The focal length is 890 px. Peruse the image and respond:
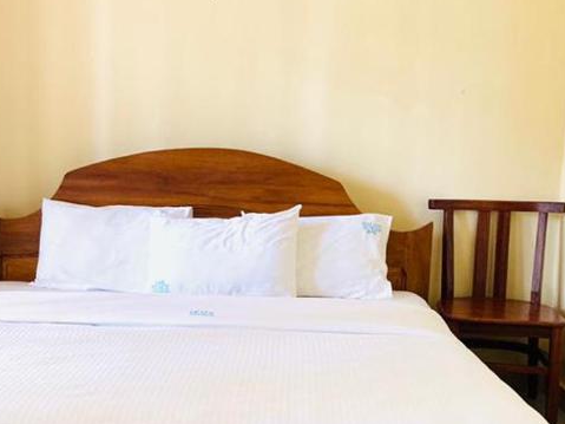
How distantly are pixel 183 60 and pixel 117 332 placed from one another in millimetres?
1450

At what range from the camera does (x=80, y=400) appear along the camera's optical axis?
7.27 feet

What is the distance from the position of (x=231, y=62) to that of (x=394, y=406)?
2.08m

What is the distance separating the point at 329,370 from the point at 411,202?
160 cm

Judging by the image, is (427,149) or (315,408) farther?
(427,149)

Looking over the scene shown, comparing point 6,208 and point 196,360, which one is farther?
point 6,208

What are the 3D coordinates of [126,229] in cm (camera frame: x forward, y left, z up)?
(363, 64, -7)

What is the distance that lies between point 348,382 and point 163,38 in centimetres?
201

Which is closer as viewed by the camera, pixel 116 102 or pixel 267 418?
pixel 267 418

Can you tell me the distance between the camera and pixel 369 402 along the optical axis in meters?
2.32

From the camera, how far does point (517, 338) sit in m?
3.97

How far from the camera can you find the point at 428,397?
7.77 feet

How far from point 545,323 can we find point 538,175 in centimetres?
76

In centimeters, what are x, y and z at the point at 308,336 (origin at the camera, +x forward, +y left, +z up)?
(302, -9, -42)

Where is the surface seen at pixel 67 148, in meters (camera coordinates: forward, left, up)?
(3.94, 0.96, 0.28)

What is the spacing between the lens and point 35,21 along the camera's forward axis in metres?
3.89

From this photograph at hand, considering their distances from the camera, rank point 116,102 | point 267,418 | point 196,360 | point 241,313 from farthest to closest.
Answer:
point 116,102 > point 241,313 > point 196,360 > point 267,418

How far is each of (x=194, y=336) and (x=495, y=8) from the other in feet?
6.74

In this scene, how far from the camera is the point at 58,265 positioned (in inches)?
141

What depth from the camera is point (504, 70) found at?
401cm

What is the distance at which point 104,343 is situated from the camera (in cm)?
279

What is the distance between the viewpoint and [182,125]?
13.0ft

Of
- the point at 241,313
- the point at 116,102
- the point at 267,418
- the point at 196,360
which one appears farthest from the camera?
the point at 116,102
